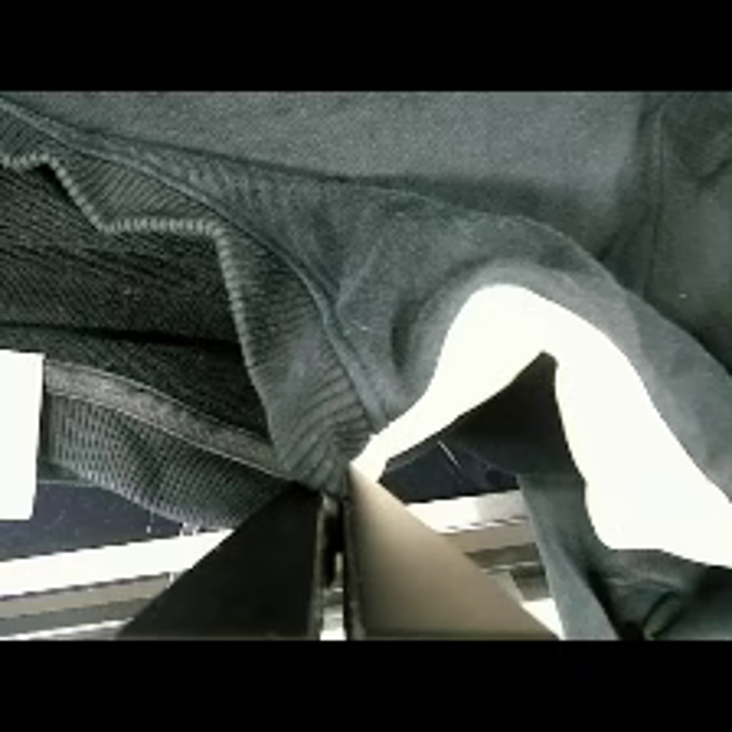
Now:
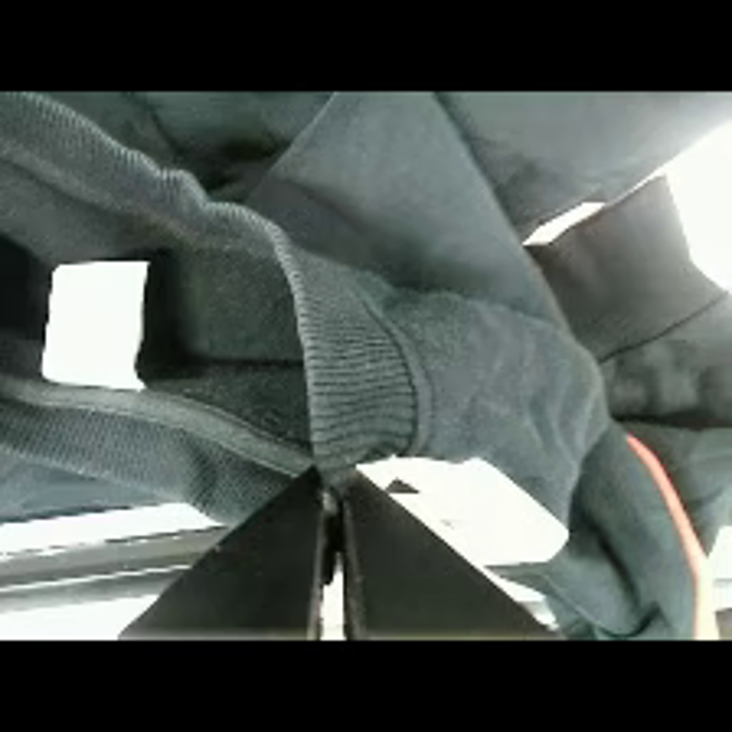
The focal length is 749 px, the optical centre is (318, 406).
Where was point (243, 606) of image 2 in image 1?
on the gripper
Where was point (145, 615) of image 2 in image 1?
on the gripper
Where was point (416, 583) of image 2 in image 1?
on the gripper
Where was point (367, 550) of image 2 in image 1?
on the gripper
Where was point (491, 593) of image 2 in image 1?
on the gripper
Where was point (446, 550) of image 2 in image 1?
on the gripper
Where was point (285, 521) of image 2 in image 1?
on the gripper
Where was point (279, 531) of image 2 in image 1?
on the gripper
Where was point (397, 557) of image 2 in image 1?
on the gripper
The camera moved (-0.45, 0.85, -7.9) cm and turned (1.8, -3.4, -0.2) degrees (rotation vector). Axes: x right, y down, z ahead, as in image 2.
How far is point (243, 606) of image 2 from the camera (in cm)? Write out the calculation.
In image 1: it moves with the camera, so can't triangulate
Estimated depth ≈ 10.5 cm
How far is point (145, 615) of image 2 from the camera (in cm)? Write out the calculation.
In image 1: it moves with the camera, so can't triangulate
Estimated depth ≈ 10.5 cm
